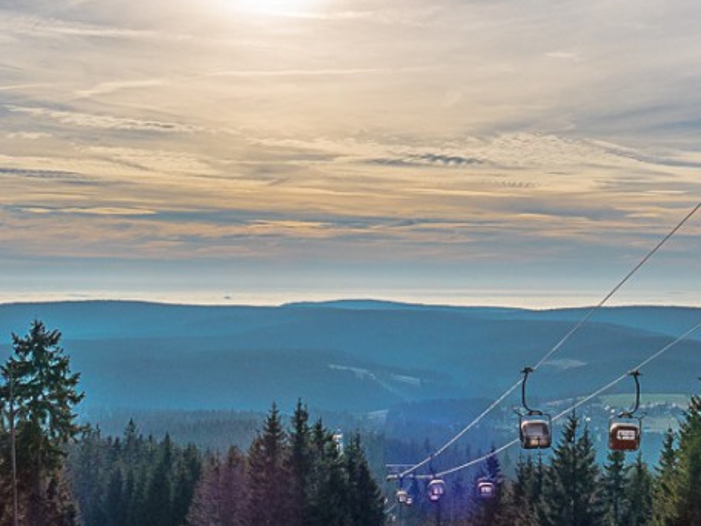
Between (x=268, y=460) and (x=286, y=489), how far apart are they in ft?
12.7

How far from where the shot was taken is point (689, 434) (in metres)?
66.0

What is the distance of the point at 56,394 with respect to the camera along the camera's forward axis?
5440 cm

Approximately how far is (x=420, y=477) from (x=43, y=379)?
22.6 meters

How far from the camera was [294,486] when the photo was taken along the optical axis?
239 feet

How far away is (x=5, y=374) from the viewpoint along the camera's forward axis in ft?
173

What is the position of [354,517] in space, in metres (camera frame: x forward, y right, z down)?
(69.00, 0.32, 18.37)

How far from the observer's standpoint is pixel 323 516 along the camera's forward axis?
223 feet

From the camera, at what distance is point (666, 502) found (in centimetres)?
5559

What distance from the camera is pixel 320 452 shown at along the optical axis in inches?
2981

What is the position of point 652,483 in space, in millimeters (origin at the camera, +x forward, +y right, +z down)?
(70468, 22514, 16458)

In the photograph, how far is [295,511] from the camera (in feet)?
236

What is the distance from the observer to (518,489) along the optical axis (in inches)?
2984

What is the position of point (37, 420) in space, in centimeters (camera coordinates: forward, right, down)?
(5389, -1703, 873)
